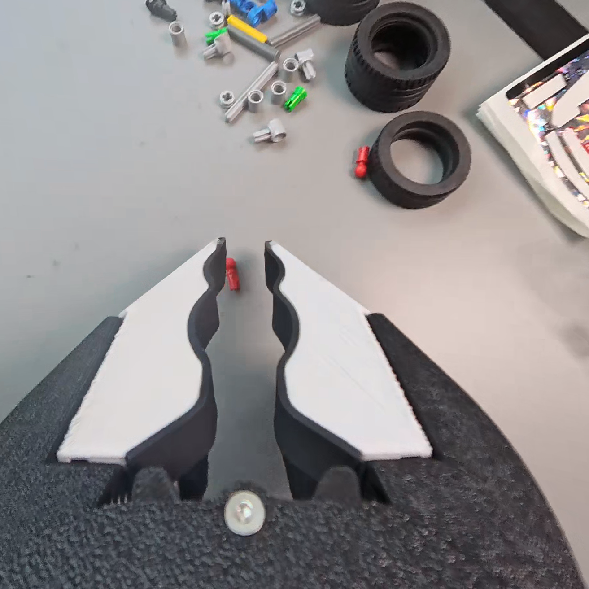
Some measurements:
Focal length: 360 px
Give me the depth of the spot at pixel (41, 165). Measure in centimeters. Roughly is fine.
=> Approx. 16 cm.
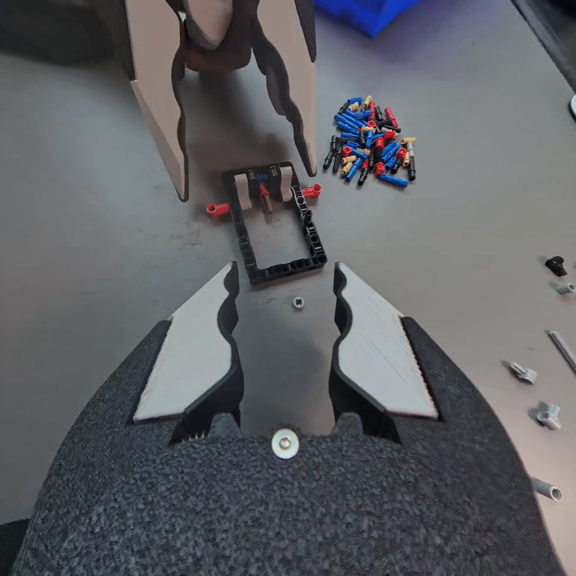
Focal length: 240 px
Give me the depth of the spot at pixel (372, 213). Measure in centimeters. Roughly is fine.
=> Approx. 19 cm.
